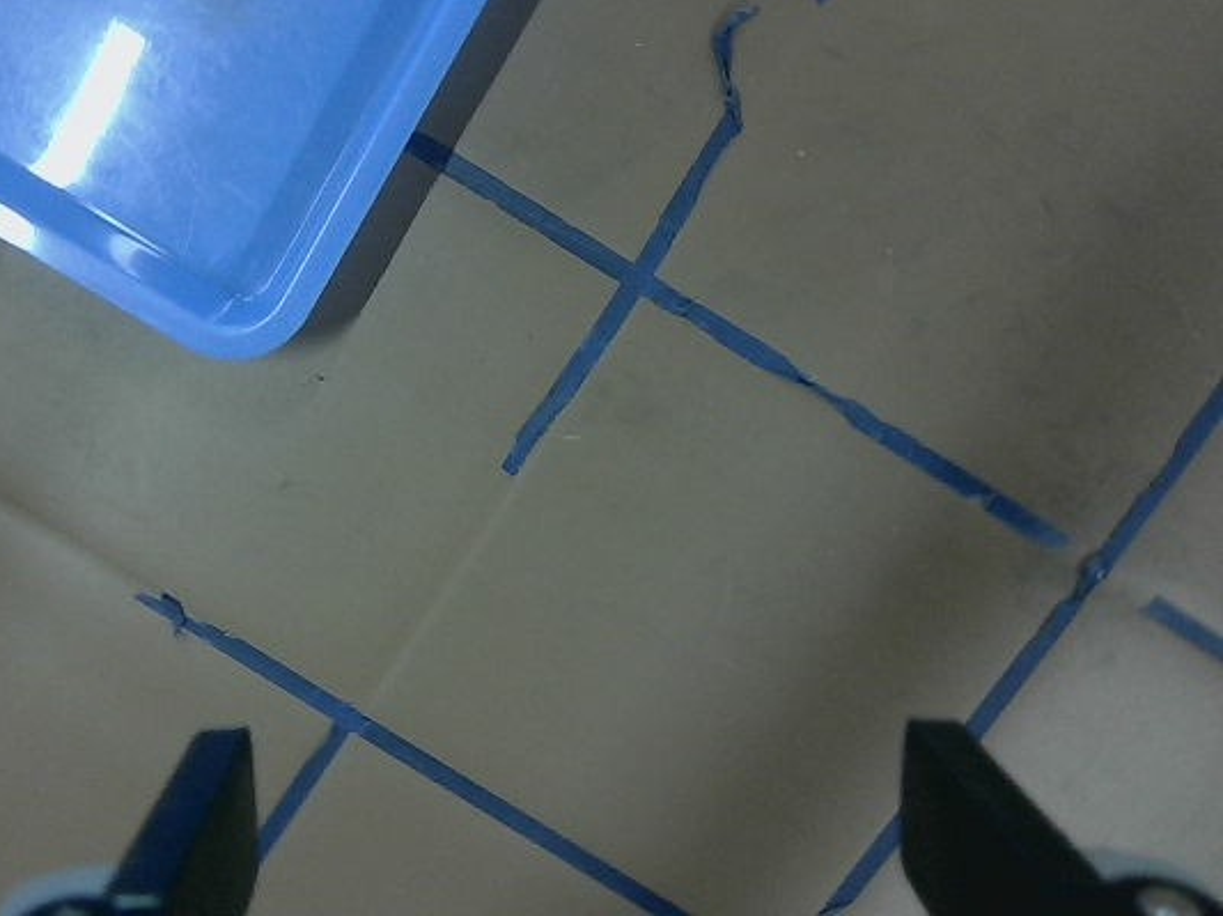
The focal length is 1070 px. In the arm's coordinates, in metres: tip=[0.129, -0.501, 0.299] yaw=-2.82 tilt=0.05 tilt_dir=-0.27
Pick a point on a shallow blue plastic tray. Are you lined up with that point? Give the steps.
Shallow blue plastic tray: pixel (154, 42)
Spot straight below the gripper: (553, 437)
Gap right in the picture: about -0.166 m
Gap up in the picture: about 0.173 m
Picture right, in the arm's axes = (cos(yaw), sin(yaw)) = (cos(-2.82), sin(-2.82)) = (-0.949, -0.316)
Picture up, in the arm's axes = (-sin(yaw), cos(yaw)) = (0.316, -0.949)
Move = gap right * picture right + gap up * picture up = -0.166 * (-0.949, -0.316) + 0.173 * (0.316, -0.949) = (0.212, -0.112) m
Target = tip + move = (0.129, -0.501) + (0.212, -0.112) = (0.341, -0.613) m
Distance to move = sqrt(0.212^2 + (-0.112)^2) = 0.240 m
Lined up (within 0.02 m)? 0.240 >= 0.02, so no
